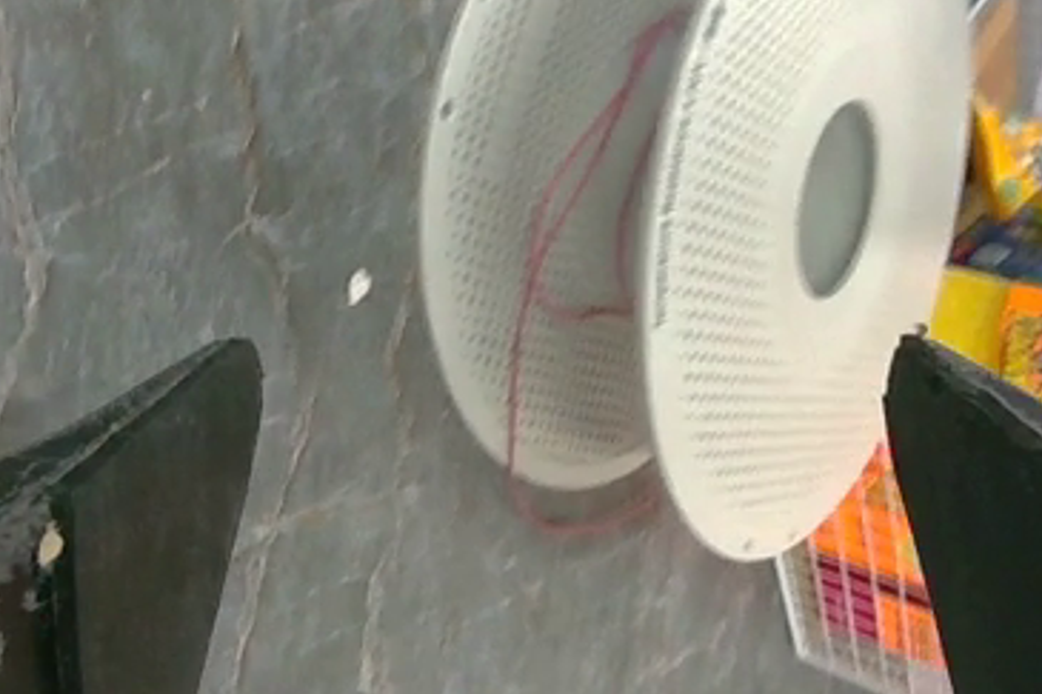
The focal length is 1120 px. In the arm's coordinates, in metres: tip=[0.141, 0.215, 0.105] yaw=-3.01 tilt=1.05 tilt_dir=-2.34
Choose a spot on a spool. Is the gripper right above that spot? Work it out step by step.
Spool: pixel (769, 198)
Spot straight below the gripper: (135, 234)
Gap right in the picture ~ 0.121 m
Gap up in the picture ~ -0.012 m (as if seen from straight overhead; perspective puts the point's pixel above the landing spot)
Picture right, in the arm's axes = (cos(yaw), sin(yaw)) = (cos(-3.01), sin(-3.01)) = (-0.991, -0.131)
Picture up, in the arm's axes = (-sin(yaw), cos(yaw)) = (0.131, -0.991)
Move = gap right * picture right + gap up * picture up = 0.121 * (-0.991, -0.131) + (-0.012) * (0.131, -0.991) = (-0.121, -0.004) m
Target = tip + move = (0.141, 0.215) + (-0.121, -0.004) = (0.020, 0.211) m
Length of the move = sqrt((-0.121)**2 + (-0.004)**2) = 0.121 m
Lined up (within 0.02 m)? 0.121 >= 0.02, so no
